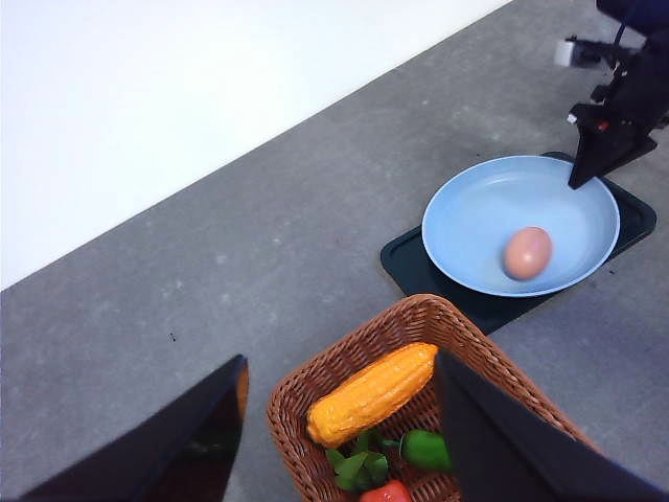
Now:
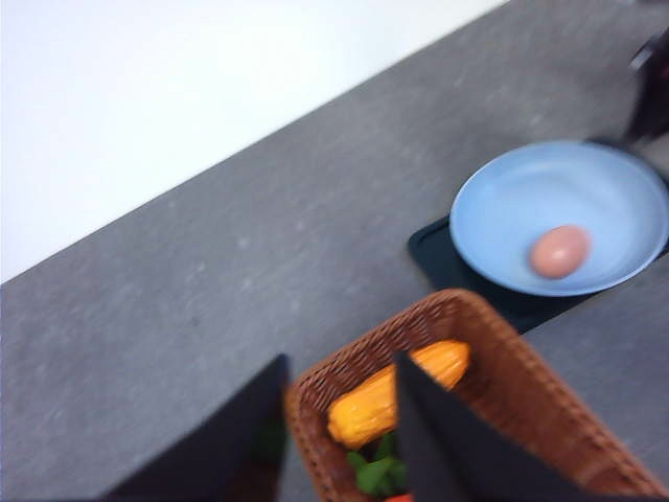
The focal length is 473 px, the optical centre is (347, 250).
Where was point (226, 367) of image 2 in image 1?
hidden
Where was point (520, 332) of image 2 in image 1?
[485, 332]
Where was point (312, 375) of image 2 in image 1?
[290, 380]
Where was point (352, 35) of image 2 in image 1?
[323, 58]
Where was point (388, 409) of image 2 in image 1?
[364, 408]
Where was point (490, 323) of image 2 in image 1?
[458, 324]
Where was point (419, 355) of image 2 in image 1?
[392, 356]
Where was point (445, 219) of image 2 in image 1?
[417, 229]
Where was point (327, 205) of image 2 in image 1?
[302, 220]
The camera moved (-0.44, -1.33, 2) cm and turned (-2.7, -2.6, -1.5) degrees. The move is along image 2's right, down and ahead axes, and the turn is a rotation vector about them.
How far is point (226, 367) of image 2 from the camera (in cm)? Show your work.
Match in image 1: hidden, so can't triangulate
Depth by eye ~ 53.4 cm
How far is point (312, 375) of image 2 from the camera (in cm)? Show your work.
Match in image 1: (290, 380)
Lens distortion: small
Without the rotation = (290, 380) rotated by (2.7, 2.6, 1.5) degrees = (309, 355)
Disparity in y = 355 - 375 = -20 px
Pixels from centre = 355 - 250 = 105 px
Depth = (focal length * move down - pixels from centre * move ahead) / disparity = (473 * (-1.33) - 105 * 2) / (-20) = (-629.09 - 210) / (-20) = -839.09 / (-20) = 42.0 cm
